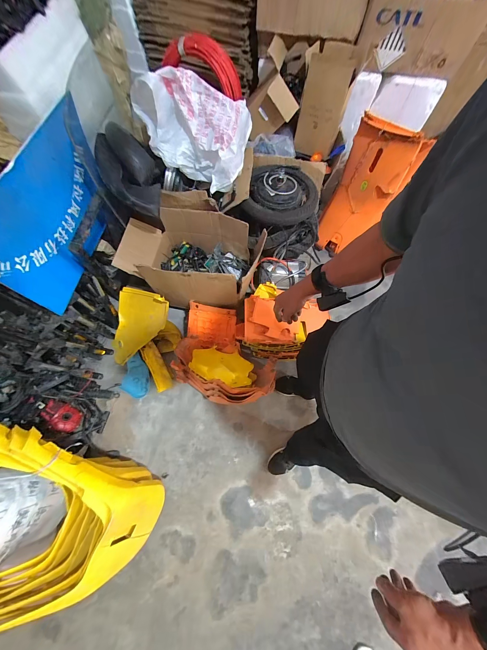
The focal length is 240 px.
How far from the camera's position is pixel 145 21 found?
105.8 cm

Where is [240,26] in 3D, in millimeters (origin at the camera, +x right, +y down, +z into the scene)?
(-14, -1276, 1004)

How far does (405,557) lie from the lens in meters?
1.02

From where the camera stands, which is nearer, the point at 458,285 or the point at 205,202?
the point at 458,285

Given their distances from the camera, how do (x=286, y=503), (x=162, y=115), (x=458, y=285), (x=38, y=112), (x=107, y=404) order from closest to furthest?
(x=458, y=285)
(x=38, y=112)
(x=162, y=115)
(x=286, y=503)
(x=107, y=404)

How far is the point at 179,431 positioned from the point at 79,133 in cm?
130.1

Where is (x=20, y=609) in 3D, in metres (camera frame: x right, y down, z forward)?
(-0.639, 0.817, 0.674)

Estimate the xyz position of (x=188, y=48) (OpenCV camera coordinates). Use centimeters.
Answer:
(-22.6, -112.9, 96.1)

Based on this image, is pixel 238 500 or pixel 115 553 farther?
pixel 238 500

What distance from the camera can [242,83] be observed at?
1.17 metres

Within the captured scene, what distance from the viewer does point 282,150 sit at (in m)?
1.18

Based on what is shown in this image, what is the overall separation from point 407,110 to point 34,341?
191.9 cm

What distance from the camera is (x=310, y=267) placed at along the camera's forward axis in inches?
53.64

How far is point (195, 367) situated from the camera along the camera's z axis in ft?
3.50

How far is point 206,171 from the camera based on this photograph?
3.521 ft

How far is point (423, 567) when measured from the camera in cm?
99.8

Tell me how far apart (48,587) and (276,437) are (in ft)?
3.03

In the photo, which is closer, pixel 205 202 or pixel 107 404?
pixel 205 202

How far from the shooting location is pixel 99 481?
813 millimetres

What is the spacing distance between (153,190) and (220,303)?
545 millimetres

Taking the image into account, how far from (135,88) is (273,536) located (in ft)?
6.23

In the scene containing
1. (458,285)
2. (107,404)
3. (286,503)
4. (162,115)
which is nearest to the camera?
(458,285)

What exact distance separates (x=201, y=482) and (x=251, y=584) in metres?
0.44
